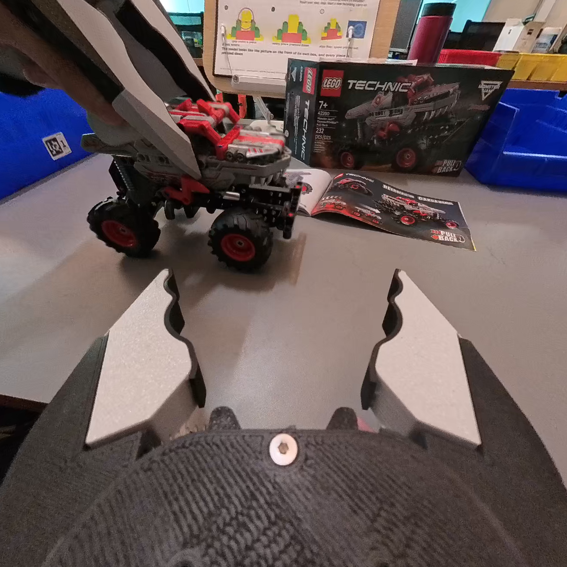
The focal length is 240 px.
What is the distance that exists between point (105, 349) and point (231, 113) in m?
0.199

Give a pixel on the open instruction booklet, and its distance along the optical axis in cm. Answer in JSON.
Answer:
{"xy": [383, 205], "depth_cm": 32.2}

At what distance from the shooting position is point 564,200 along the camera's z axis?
1.197 feet

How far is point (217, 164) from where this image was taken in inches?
7.07

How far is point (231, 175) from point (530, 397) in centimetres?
25.8

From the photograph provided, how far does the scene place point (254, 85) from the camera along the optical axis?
0.446 m

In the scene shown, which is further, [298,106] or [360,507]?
[298,106]

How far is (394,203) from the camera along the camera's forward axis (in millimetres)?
331

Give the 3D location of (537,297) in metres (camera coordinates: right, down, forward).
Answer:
(0.233, 0.013, 0.219)

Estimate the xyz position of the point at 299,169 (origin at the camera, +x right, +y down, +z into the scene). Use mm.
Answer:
(27, -191, 399)

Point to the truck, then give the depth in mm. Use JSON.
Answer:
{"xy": [251, 153], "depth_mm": 173}

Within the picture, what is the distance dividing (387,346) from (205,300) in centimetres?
16.2

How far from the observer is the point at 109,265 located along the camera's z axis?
0.230 meters

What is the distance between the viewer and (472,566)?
3.7cm

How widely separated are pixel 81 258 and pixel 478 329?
0.366 m

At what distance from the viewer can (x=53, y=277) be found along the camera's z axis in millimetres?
216

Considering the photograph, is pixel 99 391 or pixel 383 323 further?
pixel 383 323

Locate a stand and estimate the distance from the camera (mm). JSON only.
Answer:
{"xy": [291, 30], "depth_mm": 424}

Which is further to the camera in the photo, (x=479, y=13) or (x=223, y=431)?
(x=479, y=13)

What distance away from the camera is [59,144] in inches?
14.81
